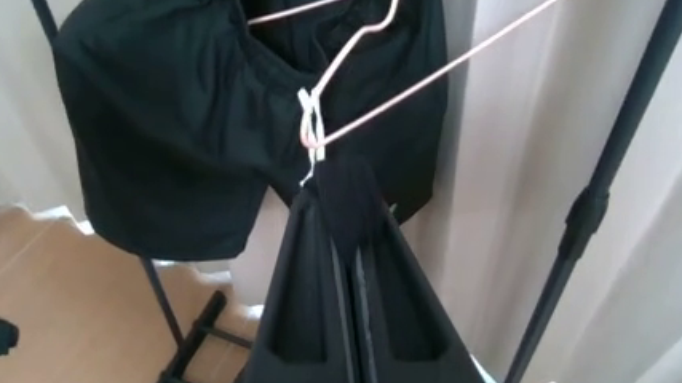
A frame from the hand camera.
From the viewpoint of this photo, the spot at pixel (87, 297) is 1.47 m away.
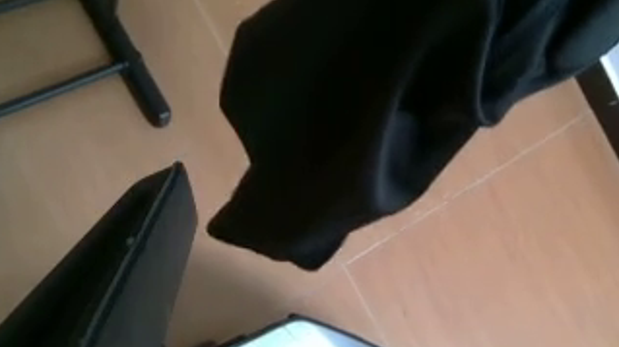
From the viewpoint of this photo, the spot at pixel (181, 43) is 1.24 m away.
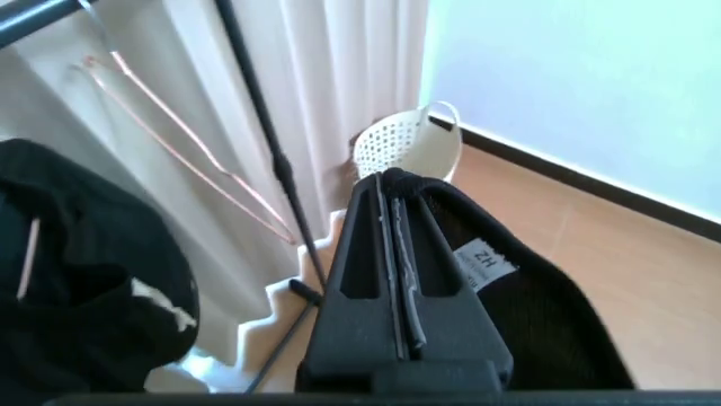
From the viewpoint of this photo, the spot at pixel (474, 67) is 1.47 m away.
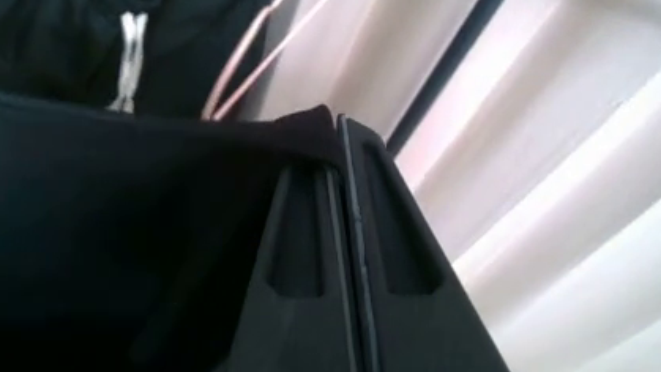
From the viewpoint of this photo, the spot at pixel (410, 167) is 0.90 m away.
